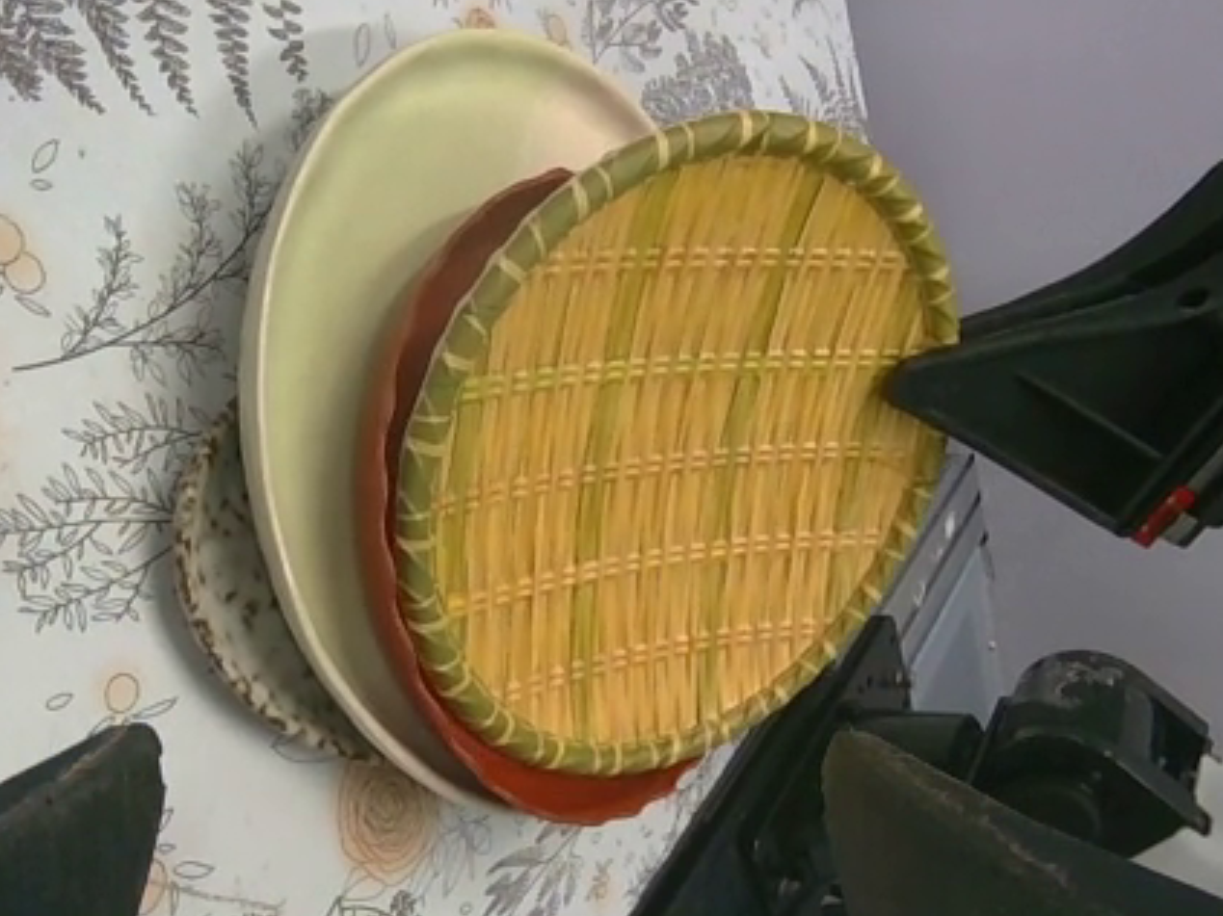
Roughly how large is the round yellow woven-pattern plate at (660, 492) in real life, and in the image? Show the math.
Real size ≈ 16.8 cm
Edge pixels: (518, 757), (831, 131)
Size in the image = sqrt((831 - 518)^2 + (757 - 131)^2) = 700 px
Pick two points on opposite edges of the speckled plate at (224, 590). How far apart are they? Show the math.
Real size ≈ 7.0 cm
Edge pixels: (189, 463), (304, 743)
Size in the image = sqrt((304 - 189)^2 + (743 - 463)^2) = 303 px
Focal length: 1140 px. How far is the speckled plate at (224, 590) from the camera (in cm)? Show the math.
Depth = focal length * real size / size in the image = 1140 * 7.0 / 303 = 26.3 cm
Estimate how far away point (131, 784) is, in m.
0.140
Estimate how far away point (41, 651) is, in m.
0.226
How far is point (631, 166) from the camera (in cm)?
24.9
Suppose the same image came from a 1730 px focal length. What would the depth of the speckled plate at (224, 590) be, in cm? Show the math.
Depth = focal length * real size / size in the image = 1730 * 7.0 / 303 = 40.0 cm
